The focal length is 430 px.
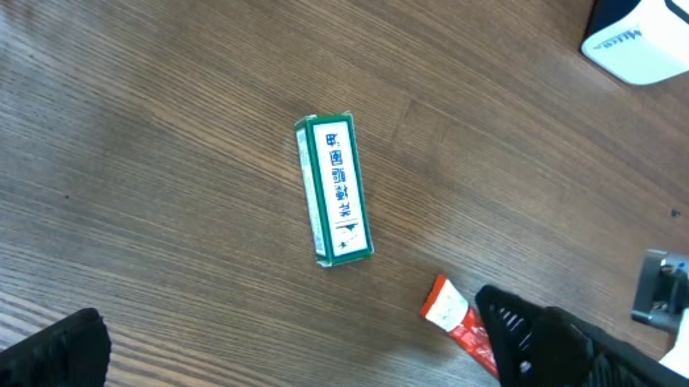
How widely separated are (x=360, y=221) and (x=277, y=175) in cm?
6.3

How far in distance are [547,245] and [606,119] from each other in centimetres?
13.6

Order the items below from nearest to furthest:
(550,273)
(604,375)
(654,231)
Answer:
1. (604,375)
2. (550,273)
3. (654,231)

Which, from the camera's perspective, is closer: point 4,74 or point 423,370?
point 4,74

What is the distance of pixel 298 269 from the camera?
0.291 m

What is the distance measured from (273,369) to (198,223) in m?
0.109

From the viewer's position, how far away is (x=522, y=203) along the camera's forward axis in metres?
0.364

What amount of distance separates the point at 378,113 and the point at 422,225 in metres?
0.090

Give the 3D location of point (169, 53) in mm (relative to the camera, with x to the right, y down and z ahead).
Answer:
(-110, -88, 260)

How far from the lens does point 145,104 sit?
0.255 m

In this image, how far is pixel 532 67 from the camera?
37.0cm

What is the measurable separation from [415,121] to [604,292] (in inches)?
9.57

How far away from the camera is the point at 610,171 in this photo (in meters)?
0.404

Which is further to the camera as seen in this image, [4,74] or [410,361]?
[410,361]

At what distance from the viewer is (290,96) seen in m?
0.289

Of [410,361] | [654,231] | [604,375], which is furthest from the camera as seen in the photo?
[654,231]

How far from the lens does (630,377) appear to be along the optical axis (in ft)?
0.228

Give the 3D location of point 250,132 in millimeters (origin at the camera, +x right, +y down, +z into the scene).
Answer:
(-62, -41, 279)

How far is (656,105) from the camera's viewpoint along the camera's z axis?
430mm

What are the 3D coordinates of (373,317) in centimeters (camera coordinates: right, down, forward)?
(2.0, 8.9, 31.2)

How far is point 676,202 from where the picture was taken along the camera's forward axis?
1.440 ft

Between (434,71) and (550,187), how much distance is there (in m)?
0.146

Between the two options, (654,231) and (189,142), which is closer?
(189,142)
